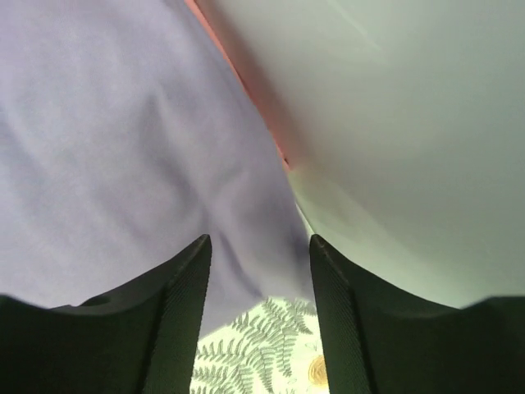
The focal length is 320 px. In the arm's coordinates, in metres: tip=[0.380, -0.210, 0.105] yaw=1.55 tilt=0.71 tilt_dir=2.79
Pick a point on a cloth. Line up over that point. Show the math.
Cloth: pixel (139, 149)
Where the gripper would land: (245, 224)
Gap right in the image ≈ -0.054 m
Gap up in the image ≈ 0.041 m
Image right, in the arm's axes = (cos(yaw), sin(yaw)) = (cos(1.55), sin(1.55)) = (0.021, 1.000)
Image up, in the arm's axes = (-sin(yaw), cos(yaw)) = (-1.000, 0.021)
Move = gap right * image right + gap up * image up = -0.054 * (0.021, 1.000) + 0.041 * (-1.000, 0.021) = (-0.042, -0.053) m
Target = tip + move = (0.380, -0.210) + (-0.042, -0.053) = (0.338, -0.263) m
Length of the move = sqrt((-0.042)^2 + (-0.053)^2) = 0.068 m
Lined up before moving (within 0.02 m)? 0.068 >= 0.02, so no
